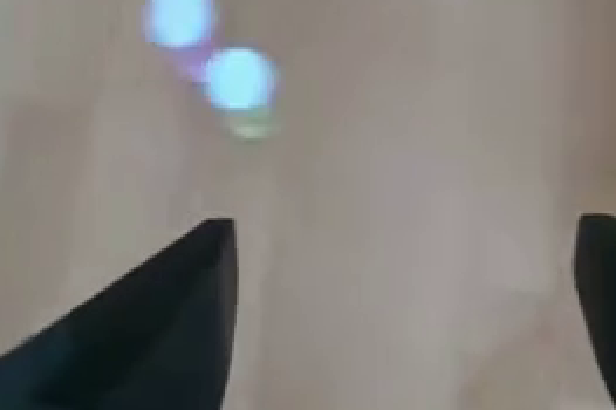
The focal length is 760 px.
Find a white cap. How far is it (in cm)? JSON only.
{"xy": [242, 71], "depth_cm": 32.6}
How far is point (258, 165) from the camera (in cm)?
37.9
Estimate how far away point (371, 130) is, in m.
0.385
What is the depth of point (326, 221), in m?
0.371
